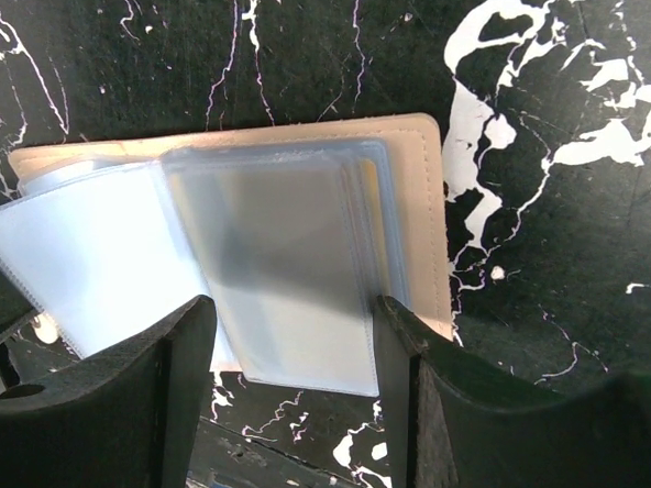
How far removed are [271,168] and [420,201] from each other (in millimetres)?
42

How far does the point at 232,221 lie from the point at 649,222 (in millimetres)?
113

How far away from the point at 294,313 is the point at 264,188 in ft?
0.155

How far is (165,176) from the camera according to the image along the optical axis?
15.0 cm

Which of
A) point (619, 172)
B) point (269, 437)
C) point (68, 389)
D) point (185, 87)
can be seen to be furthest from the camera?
point (269, 437)

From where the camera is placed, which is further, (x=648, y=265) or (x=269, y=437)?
(x=269, y=437)

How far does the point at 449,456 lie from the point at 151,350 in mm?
60

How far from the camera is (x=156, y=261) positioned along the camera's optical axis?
0.171 meters

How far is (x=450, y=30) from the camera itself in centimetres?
11.1

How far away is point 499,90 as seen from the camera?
0.377ft

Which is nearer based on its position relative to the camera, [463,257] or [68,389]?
[68,389]

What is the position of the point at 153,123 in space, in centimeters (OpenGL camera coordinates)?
(-5.5, 3.9, -15.2)

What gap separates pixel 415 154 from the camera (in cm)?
12.7

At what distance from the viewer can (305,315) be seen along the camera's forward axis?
0.527ft

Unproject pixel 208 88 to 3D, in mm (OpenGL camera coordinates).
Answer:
(-34, 45, -139)

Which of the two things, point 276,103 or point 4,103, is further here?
point 4,103

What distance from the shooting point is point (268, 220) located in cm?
14.2

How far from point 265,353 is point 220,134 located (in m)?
0.081

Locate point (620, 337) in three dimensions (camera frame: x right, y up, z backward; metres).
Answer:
(0.087, -0.028, -0.141)

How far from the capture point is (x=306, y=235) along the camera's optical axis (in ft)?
0.462

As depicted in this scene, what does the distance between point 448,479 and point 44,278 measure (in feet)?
0.485

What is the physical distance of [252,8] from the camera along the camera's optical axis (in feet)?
0.402

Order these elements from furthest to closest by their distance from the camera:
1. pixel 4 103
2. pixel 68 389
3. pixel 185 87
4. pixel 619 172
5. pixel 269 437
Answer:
1. pixel 269 437
2. pixel 4 103
3. pixel 185 87
4. pixel 619 172
5. pixel 68 389
